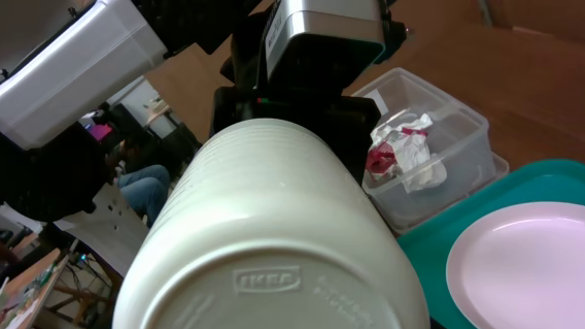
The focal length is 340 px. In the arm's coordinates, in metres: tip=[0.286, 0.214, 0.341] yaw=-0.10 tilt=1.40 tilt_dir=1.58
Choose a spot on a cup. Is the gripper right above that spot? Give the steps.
Cup: at (271, 262)
Spot straight below the gripper: (267, 307)
Offset right in the picture ≈ 0.017 m
Offset up in the picture ≈ -0.008 m, ignoring height (the point only appears above the landing spot because of the viewpoint)
Picture right, in the arm's axes = (cos(yaw), sin(yaw)) = (cos(-0.10), sin(-0.10)) = (0.995, -0.100)
Picture up, in the arm's axes = (-sin(yaw), cos(yaw)) = (0.100, 0.995)
Move = offset right × picture right + offset up × picture up = 0.017 × (0.995, -0.100) + (-0.008) × (0.100, 0.995) = (0.016, -0.010) m
New position = tip + move = (0.286, 0.214) + (0.016, -0.010) = (0.302, 0.204) m
Length of the move = √(0.016² + (-0.010)²) = 0.019 m
Lined up (within 0.02 m)? 0.019 < 0.02, so yes
